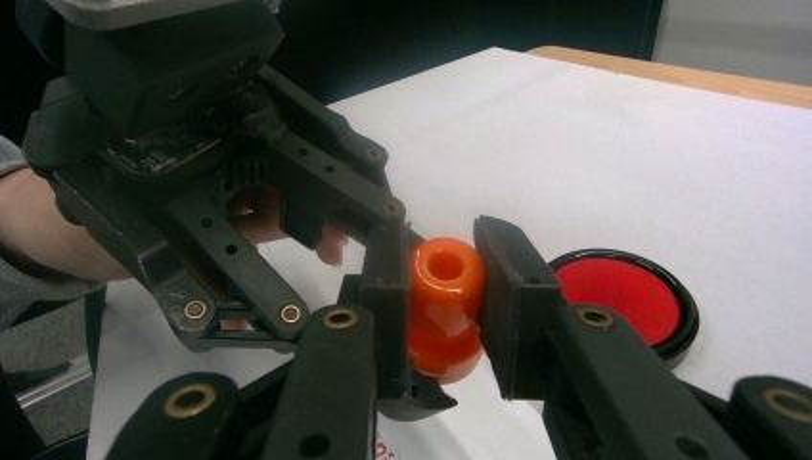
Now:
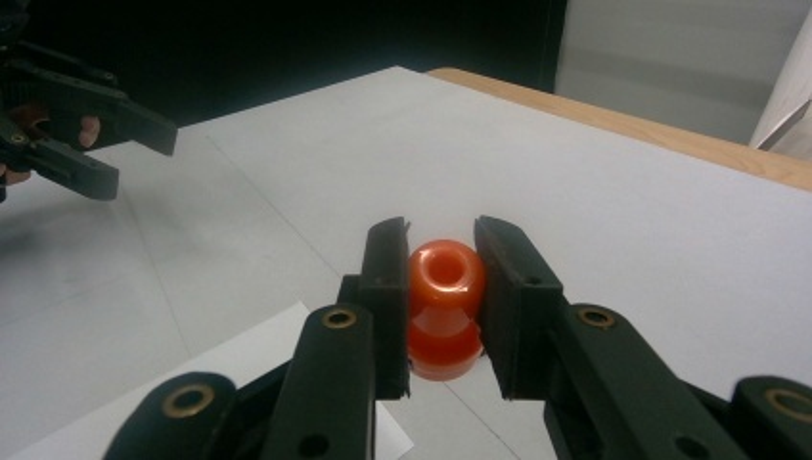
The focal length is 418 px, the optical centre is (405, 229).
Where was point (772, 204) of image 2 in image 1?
out of view
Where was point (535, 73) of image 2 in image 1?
[635, 45]
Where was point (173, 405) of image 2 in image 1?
on the gripper
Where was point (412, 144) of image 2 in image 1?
[527, 128]
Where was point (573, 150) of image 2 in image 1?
[727, 127]
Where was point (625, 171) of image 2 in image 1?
[807, 149]
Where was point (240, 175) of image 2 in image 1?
hidden
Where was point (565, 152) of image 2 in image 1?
[717, 130]
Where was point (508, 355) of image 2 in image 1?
on the gripper
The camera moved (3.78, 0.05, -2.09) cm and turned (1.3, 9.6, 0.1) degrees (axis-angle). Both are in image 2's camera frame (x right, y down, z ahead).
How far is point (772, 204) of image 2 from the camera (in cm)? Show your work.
Match in image 1: out of view, so can't triangulate
Estimated depth ≈ 28.7 cm
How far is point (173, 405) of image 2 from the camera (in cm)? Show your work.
Match in image 1: it moves with the camera, so can't triangulate
Estimated depth ≈ 5.5 cm
